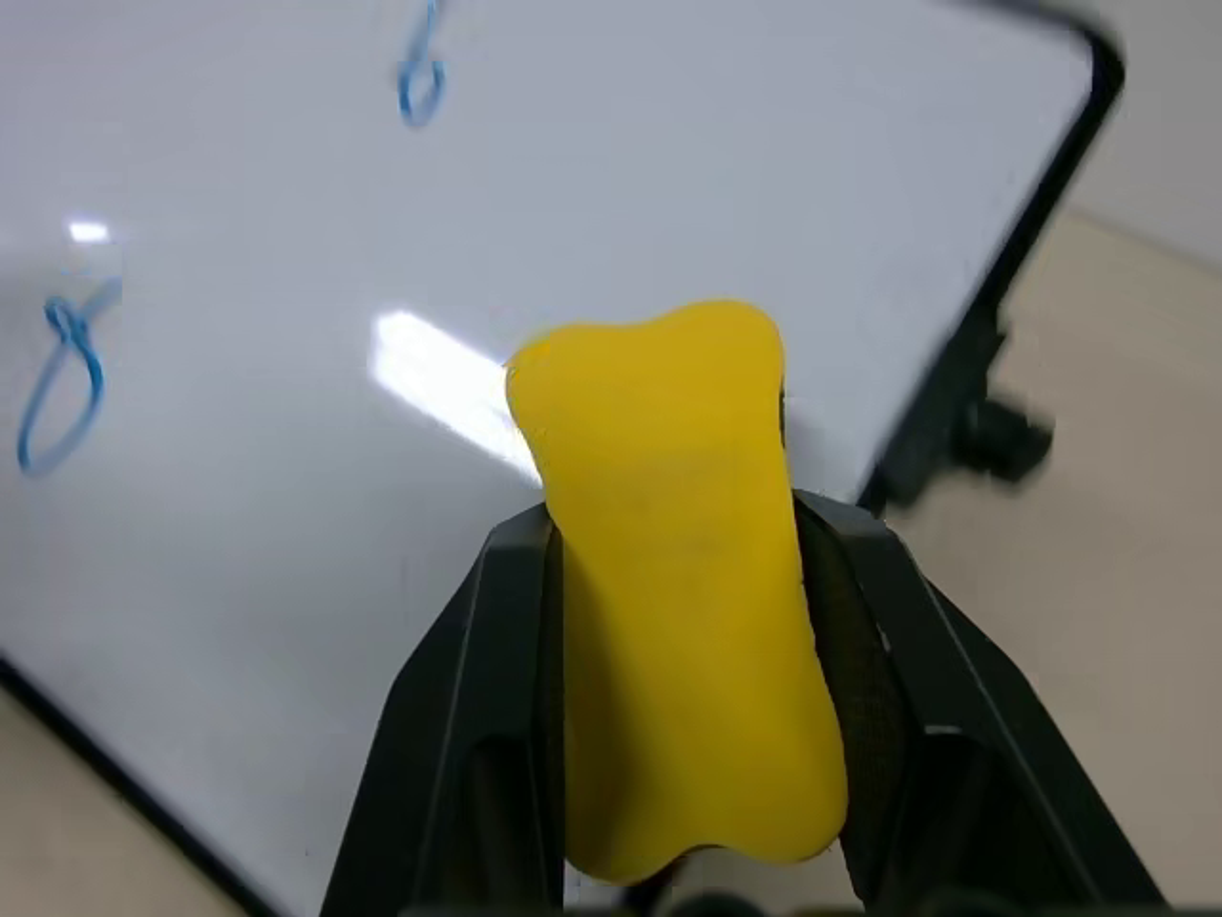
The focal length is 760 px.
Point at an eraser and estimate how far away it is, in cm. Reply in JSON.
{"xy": [676, 574], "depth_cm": 8.6}
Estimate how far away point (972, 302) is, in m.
0.120
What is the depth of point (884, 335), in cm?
12.0
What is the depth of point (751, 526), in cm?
8.7
